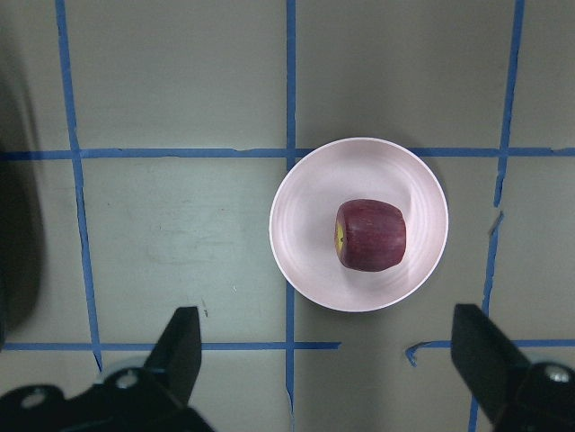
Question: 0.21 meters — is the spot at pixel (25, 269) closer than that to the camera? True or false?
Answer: False

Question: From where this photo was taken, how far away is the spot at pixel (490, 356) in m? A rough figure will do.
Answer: 0.12 meters

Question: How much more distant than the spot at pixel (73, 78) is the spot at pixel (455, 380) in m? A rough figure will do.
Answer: 0.09 meters

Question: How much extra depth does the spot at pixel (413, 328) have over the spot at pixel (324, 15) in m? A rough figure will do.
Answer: 0.08 meters

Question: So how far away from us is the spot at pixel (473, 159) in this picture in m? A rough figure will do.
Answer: 0.47 meters

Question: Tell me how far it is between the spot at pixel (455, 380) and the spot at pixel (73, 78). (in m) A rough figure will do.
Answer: 0.58 meters

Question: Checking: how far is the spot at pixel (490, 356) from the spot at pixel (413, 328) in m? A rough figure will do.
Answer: 0.43 meters

